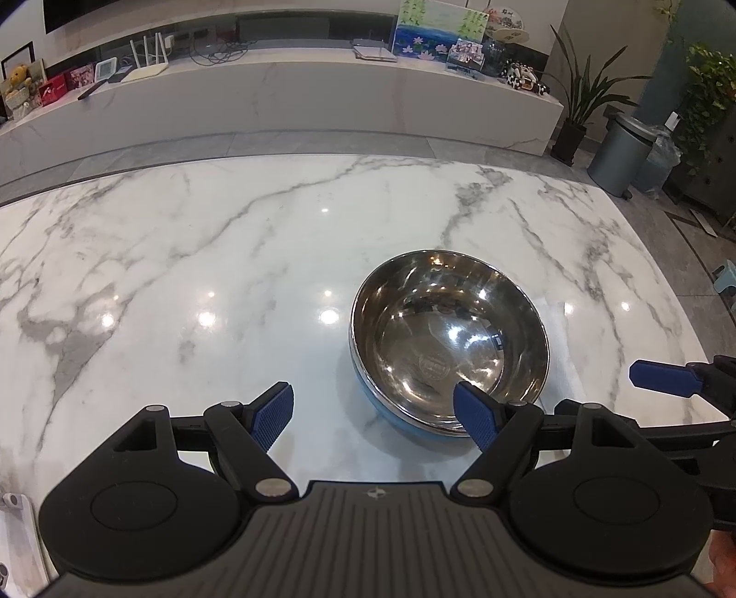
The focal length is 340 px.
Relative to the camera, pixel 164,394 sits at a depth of 21.9 cm.
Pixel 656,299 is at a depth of 36.9 cm.
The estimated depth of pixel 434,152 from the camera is 127.1 cm.
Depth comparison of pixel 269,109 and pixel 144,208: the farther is pixel 269,109.
